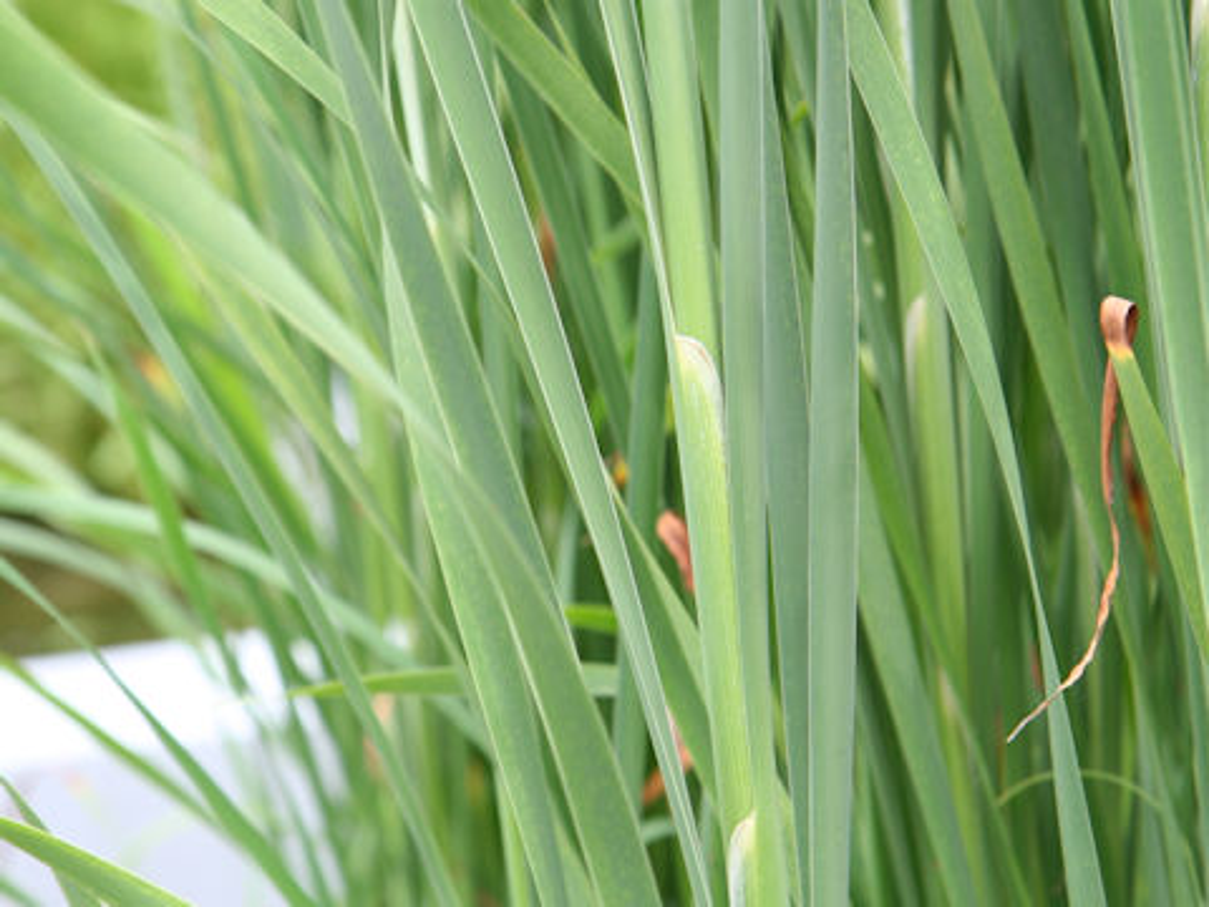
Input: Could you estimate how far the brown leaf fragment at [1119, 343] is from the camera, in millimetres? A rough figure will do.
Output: 661 millimeters
